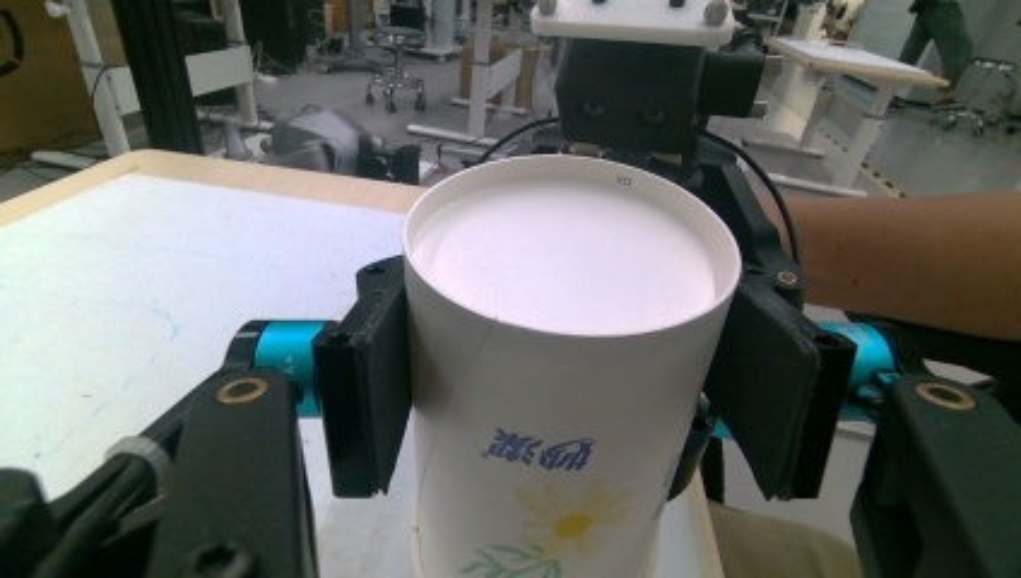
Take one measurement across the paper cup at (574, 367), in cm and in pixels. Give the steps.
Actual size ≈ 4.7 cm
Edges: (415, 367), (706, 367)
Size in pixels = 706 - 415 = 291 px
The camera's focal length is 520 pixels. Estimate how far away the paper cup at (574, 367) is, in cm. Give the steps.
Distance = focal length × actual size / size in pixels = 520 × 4.7 / 291 = 8.4 cm
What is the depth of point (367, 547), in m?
0.220
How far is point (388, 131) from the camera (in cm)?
269.5
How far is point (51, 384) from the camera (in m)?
0.275
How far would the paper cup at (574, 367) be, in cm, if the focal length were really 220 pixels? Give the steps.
Distance = focal length × actual size / size in pixels = 220 × 4.7 / 291 = 3.6 cm
